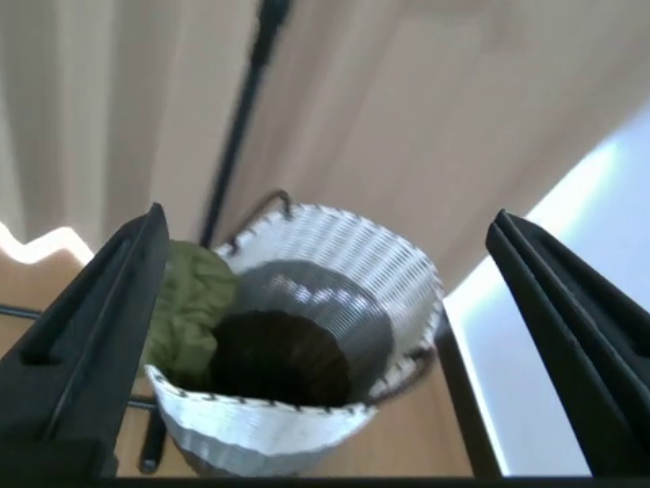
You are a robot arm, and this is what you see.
Query: What's the distance to pixel (x=37, y=185) from the camera position?
a. 3542 mm
b. 867 mm
c. 429 mm
d. 1752 mm
Result: b
Query: Give me the depth of pixel (x=6, y=246).
a. 903 mm
b. 421 mm
c. 616 mm
d. 287 mm
Result: a
Query: Along the viewing direction, how far away is pixel (x=301, y=239)?
a. 809 mm
b. 172 mm
c. 483 mm
d. 288 mm
Result: a
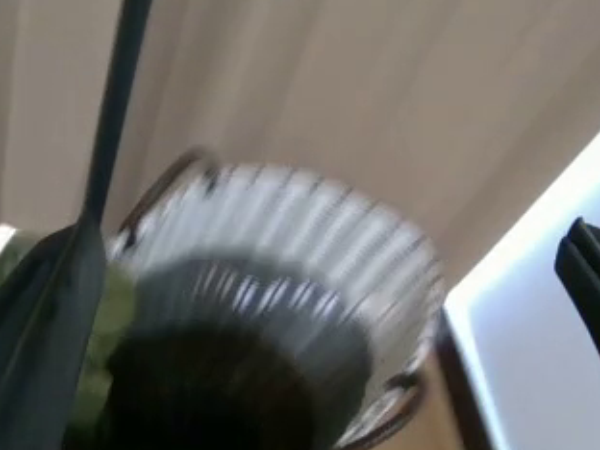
Query: What's the distance to pixel (x=318, y=345) from the camera position?
a. 880 mm
b. 1844 mm
Result: a
Query: Give me the depth of pixel (x=466, y=358).
a. 1968 mm
b. 1174 mm
Result: b
Query: Along the viewing direction, how far away is pixel (x=277, y=106)?
a. 929 mm
b. 1875 mm
Result: a
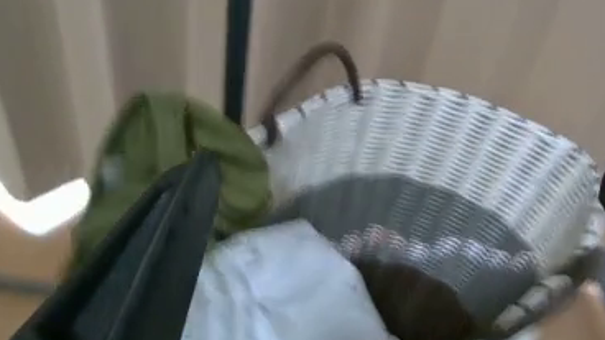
Query: What's the distance to pixel (x=503, y=266) from the camera position?
a. 1289 mm
b. 4628 mm
c. 680 mm
d. 2443 mm
Result: c
Query: Give me the depth of pixel (x=372, y=97).
a. 355 mm
b. 1250 mm
c. 666 mm
Result: c
Query: Along the viewing direction, how far away is pixel (x=456, y=25)?
a. 792 mm
b. 464 mm
Result: a
